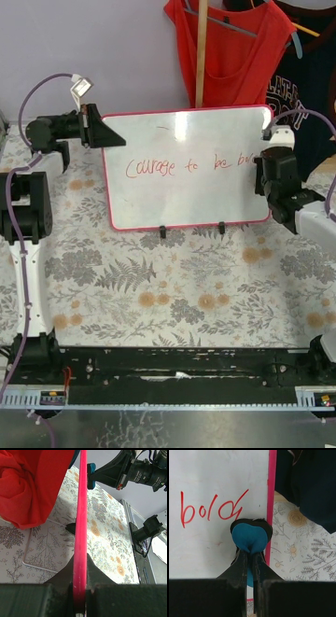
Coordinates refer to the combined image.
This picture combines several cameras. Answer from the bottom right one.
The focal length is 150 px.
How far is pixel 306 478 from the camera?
0.542 ft

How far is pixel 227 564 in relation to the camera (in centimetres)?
18.7

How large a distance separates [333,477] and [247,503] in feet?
0.284

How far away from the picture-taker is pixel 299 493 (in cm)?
19.2

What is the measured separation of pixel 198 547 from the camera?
0.549ft

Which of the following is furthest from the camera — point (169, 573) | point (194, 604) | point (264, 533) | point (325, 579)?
point (325, 579)

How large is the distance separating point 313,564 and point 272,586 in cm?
28.5

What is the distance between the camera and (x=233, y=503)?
138mm

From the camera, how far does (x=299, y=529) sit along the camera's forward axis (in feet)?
1.000

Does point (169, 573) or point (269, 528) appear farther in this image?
point (169, 573)

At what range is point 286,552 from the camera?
0.293m

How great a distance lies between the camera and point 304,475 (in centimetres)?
16.6

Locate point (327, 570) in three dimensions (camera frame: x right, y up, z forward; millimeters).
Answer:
(145, -72, 289)

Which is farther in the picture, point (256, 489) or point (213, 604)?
point (256, 489)

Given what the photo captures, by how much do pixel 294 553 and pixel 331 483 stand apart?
6.61 inches

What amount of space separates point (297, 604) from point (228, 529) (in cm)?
13.0

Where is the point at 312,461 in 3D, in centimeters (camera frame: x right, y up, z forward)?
(6.0, 7.2, 15.0)
